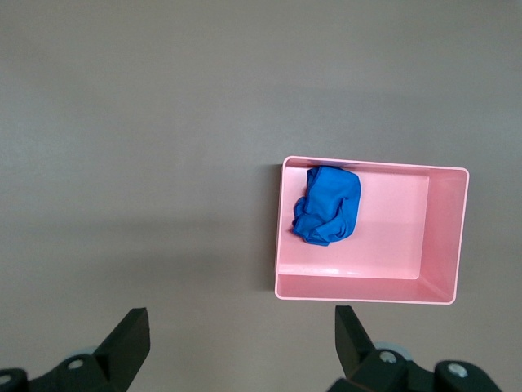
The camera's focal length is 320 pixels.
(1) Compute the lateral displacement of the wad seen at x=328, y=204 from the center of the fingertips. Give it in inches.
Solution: Right by 5.3 inches.
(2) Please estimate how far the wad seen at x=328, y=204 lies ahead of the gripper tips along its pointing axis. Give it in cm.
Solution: 42.1 centimeters.
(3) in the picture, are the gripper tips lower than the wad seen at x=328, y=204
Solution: Yes.
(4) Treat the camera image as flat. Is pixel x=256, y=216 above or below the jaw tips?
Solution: Above.
